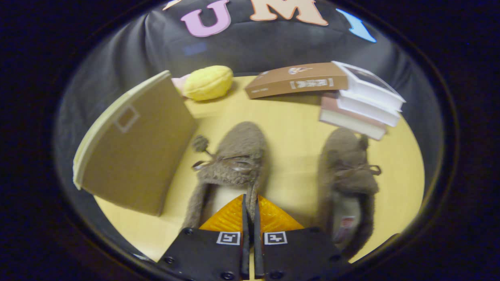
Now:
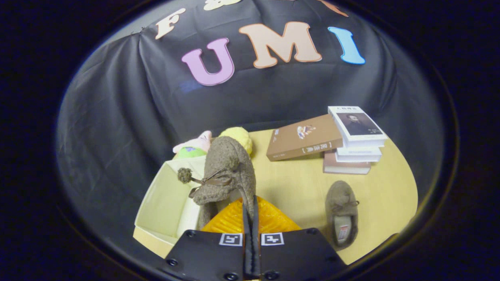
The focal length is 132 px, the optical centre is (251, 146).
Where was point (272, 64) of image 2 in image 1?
[271, 18]
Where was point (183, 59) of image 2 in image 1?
[183, 18]
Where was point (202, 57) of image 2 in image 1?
[200, 15]
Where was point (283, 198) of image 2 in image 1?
hidden
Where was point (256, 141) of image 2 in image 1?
[239, 84]
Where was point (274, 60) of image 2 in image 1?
[274, 15]
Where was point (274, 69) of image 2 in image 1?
[273, 23]
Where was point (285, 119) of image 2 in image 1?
hidden
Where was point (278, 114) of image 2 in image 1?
[274, 65]
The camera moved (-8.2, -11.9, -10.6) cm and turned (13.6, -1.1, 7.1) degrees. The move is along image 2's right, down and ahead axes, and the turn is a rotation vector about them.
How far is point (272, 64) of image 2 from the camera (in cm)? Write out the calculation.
In image 1: (271, 18)
Lens distortion: too large to triangulate
Depth ≈ 52.8 cm
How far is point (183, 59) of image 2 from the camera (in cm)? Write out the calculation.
In image 1: (183, 18)
Lens distortion: too large to triangulate
Depth ≈ 53.5 cm
